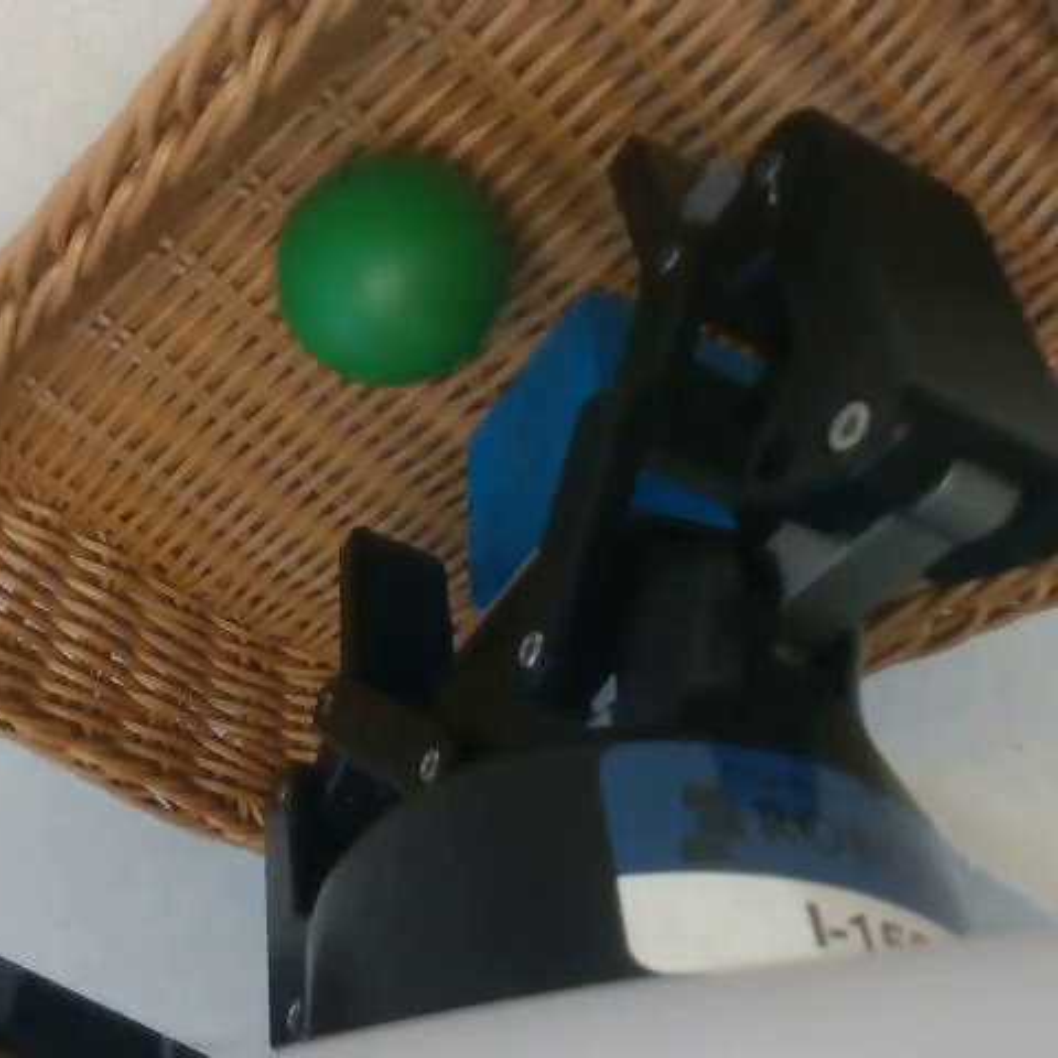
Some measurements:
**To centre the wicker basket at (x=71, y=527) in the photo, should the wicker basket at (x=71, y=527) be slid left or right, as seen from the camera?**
right

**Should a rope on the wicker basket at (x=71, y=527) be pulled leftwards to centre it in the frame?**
no

